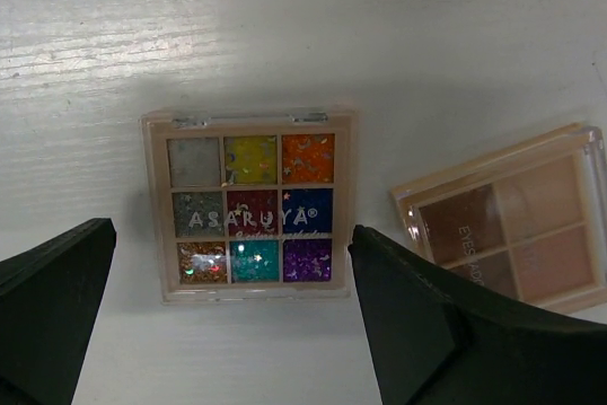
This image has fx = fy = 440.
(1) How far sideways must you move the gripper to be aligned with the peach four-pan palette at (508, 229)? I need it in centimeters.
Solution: Right by 10.0 cm
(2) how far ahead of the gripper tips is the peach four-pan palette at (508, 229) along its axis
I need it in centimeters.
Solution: 0.7 cm
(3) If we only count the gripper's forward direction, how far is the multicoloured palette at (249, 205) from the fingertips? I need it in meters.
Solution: 0.011 m
